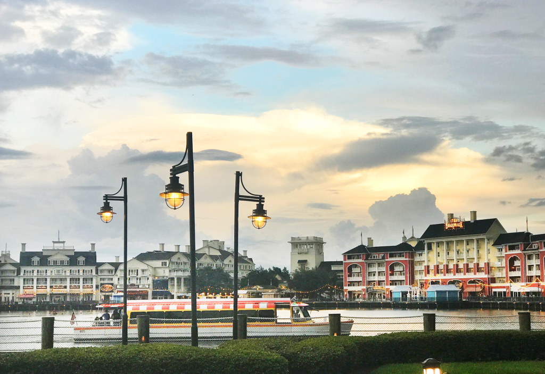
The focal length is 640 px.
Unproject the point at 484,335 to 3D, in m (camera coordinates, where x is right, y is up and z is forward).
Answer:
(6.04, -4.24, 18.31)

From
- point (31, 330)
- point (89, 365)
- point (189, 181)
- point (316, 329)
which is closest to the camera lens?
point (89, 365)

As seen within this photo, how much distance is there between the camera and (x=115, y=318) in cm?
4006

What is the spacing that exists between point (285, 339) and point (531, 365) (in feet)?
21.3

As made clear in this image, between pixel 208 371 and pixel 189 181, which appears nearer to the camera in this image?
pixel 208 371

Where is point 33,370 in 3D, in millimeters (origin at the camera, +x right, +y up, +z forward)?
(-4948, -3787, 13266)

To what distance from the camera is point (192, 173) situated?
15891 millimetres

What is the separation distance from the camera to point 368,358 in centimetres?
1711

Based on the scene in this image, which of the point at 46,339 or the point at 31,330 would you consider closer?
the point at 46,339

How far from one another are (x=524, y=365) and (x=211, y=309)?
23.9 m

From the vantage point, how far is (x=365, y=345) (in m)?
17.1

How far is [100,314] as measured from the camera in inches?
2015

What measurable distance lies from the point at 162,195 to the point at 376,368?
730 cm

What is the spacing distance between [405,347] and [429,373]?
26.9 feet

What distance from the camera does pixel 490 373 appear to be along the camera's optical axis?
1577 cm

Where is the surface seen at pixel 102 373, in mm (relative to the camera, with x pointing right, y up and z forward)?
(-3525, -3862, 13297)

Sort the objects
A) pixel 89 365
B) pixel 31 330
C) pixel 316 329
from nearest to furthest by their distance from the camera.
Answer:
pixel 89 365 < pixel 316 329 < pixel 31 330

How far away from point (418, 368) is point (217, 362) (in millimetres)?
5735

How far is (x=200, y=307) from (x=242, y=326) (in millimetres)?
18769

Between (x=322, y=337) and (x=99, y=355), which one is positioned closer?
(x=99, y=355)

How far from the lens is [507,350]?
18.3 m

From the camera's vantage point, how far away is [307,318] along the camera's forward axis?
29.2m

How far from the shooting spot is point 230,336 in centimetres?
3497
